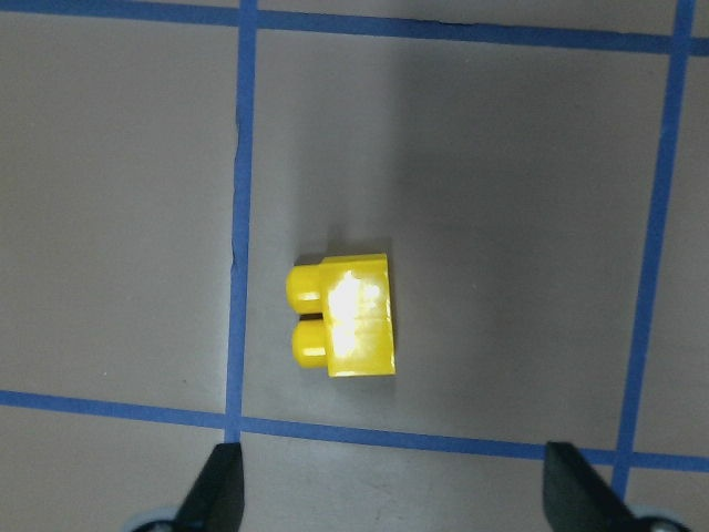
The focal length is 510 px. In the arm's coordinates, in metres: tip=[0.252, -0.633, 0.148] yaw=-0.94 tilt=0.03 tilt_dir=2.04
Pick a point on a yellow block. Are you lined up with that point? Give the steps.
Yellow block: at (348, 338)
Going straight down, the gripper lands at: (388, 350)
Gap right in the picture ≈ -0.022 m
Gap up in the picture ≈ 0.007 m
Picture right, in the arm's axes = (cos(yaw), sin(yaw)) = (cos(-0.94), sin(-0.94)) = (0.590, -0.808)
Picture up, in the arm's axes = (-sin(yaw), cos(yaw)) = (0.808, 0.590)
Move = gap right × picture right + gap up × picture up = -0.022 × (0.590, -0.808) + 0.007 × (0.808, 0.590) = (-0.007, 0.022) m
Target = tip + move = (0.252, -0.633) + (-0.007, 0.022) = (0.245, -0.611) m
Distance to move = √((-0.007)² + 0.022²) = 0.023 m
Lined up (within 0.02 m)? 0.023 ≥ 0.02, so no
